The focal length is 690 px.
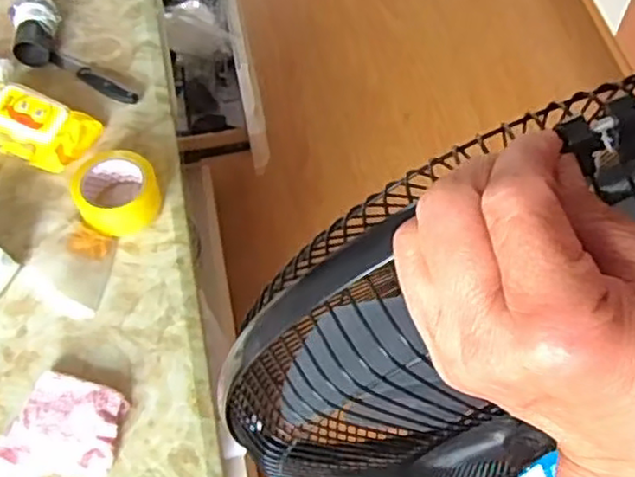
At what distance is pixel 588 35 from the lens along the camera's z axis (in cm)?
155.9

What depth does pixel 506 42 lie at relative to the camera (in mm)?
1600

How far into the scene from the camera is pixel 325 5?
67.75 inches

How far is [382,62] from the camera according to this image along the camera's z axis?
1630mm

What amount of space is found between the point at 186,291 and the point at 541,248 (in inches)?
28.41

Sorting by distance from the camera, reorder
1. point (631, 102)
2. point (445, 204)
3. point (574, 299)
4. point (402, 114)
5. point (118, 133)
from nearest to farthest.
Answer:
1. point (574, 299)
2. point (445, 204)
3. point (631, 102)
4. point (118, 133)
5. point (402, 114)

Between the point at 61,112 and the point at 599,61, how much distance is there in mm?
1153

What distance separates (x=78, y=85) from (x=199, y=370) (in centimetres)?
48.2

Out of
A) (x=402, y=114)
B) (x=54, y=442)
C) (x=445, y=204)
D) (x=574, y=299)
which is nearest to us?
(x=574, y=299)

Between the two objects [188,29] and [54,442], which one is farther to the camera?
[188,29]

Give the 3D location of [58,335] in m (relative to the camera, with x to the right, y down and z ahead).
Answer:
(-0.316, 0.120, 0.846)

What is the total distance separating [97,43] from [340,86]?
0.657 meters

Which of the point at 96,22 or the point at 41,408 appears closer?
the point at 41,408

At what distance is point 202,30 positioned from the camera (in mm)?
1345

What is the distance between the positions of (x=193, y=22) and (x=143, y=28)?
0.238 metres

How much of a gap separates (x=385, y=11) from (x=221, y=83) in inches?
20.96

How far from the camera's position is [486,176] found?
0.204 meters

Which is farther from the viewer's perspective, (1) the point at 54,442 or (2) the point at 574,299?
(1) the point at 54,442

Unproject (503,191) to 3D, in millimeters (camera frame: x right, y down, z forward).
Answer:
(52, -13, 191)

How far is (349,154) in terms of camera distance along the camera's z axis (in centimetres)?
147.2

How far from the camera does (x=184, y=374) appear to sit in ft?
2.673

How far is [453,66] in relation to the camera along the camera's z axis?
1598mm

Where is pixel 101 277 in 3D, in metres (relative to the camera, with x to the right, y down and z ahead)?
(-0.273, 0.051, 0.880)
